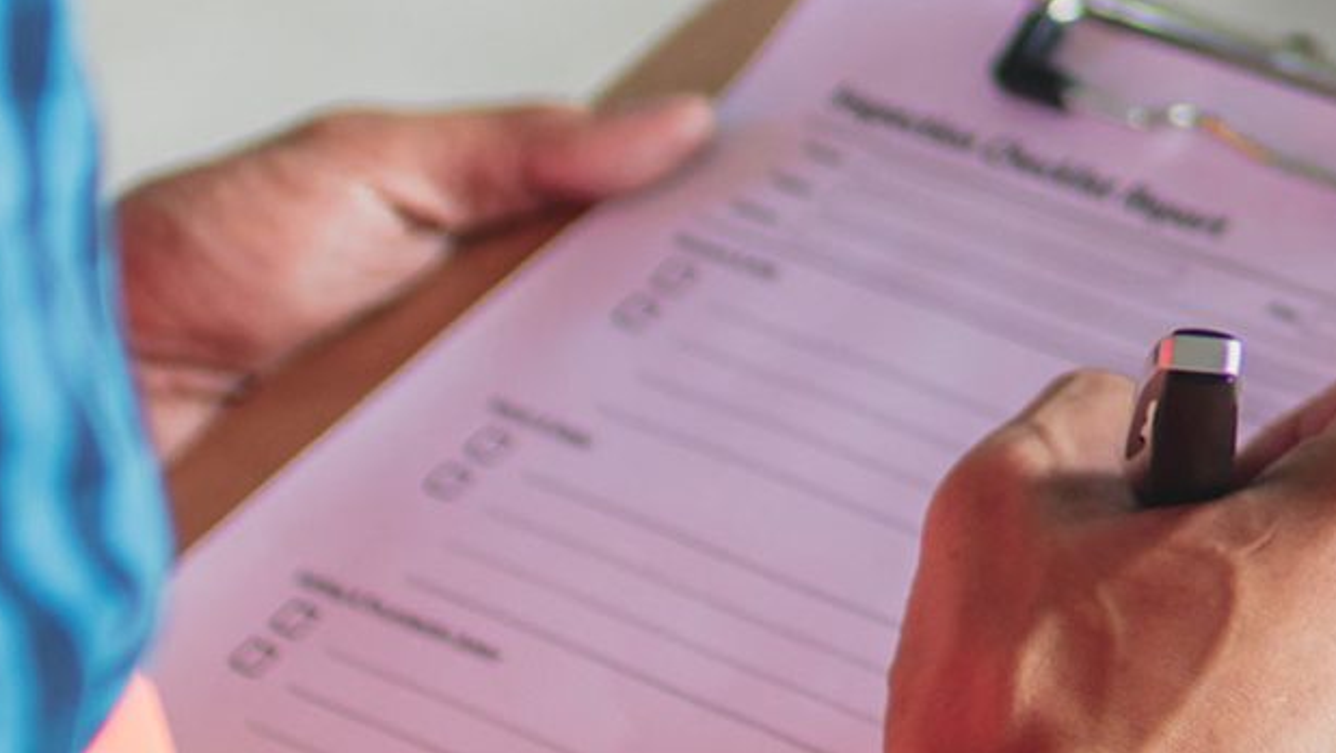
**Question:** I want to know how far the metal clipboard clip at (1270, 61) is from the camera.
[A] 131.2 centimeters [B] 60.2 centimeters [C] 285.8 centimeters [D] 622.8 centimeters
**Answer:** [B] 60.2 centimeters

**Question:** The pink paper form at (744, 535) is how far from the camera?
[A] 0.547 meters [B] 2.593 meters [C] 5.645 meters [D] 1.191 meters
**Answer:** [A] 0.547 meters

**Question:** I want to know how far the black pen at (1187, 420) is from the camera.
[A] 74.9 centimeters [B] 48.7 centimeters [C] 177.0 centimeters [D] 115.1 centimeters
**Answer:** [B] 48.7 centimeters

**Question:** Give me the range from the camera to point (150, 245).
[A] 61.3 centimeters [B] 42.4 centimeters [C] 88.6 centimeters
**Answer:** [A] 61.3 centimeters

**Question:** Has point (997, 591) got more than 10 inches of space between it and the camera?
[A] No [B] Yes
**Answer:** [B] Yes

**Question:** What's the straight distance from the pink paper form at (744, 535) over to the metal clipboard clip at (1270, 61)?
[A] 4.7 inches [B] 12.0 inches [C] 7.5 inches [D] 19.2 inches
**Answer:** [A] 4.7 inches

